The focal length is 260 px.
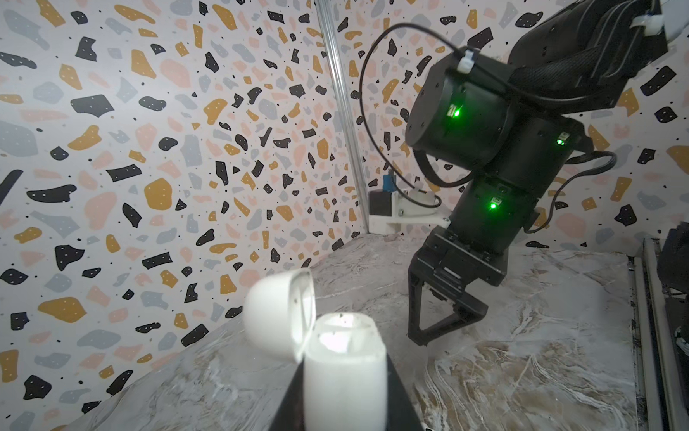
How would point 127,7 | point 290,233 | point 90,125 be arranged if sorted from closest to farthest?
point 90,125 < point 127,7 < point 290,233

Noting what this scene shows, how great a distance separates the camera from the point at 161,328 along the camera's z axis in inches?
22.99

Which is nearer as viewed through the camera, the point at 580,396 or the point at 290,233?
the point at 580,396

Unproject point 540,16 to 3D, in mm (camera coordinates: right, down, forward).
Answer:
(422, -401, 576)

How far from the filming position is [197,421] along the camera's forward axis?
1.321 ft

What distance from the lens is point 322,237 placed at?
91.1 centimetres

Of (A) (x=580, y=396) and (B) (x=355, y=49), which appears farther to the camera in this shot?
(B) (x=355, y=49)

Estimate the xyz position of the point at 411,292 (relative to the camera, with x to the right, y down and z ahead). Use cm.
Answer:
(6.0, 6.5, 23.4)

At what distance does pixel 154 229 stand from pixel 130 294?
0.439ft

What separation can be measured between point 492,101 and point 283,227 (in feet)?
2.262

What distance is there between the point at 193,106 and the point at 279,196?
0.983 ft

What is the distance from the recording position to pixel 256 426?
0.371m

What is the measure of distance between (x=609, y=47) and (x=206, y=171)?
699 millimetres

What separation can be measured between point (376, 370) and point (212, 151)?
70.7cm

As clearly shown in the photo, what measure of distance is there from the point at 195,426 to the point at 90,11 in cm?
71.0

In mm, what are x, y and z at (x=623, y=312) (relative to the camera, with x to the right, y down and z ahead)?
(432, 140, 402)

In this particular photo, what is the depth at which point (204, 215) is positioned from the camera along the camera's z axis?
2.127 ft

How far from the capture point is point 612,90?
0.181m

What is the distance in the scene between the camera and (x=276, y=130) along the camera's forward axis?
0.778m

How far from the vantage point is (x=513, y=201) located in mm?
215

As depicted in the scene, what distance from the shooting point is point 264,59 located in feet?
2.439

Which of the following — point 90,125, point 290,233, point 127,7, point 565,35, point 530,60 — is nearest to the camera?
point 565,35
